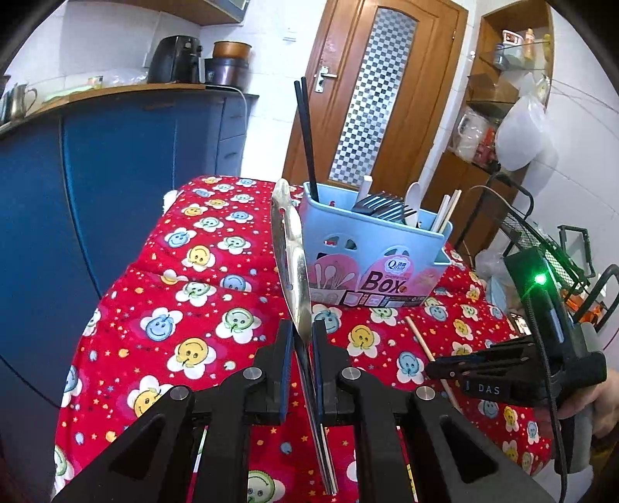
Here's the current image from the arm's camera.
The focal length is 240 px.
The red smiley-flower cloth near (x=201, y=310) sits 20.7 cm from the camera.
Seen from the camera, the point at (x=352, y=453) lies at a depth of 13.5 cm.
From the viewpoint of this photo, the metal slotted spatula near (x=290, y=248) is 14.1 cm away.
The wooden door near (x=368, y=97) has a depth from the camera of 112.5 cm.
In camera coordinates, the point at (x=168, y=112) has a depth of 57.7 cm.
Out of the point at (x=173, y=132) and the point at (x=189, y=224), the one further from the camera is the point at (x=173, y=132).
